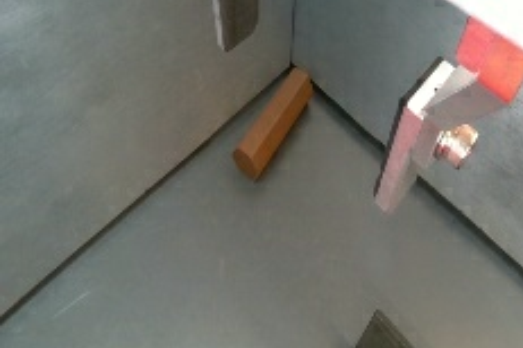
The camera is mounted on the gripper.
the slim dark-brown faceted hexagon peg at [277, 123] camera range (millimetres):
342
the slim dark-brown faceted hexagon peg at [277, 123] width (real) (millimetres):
32
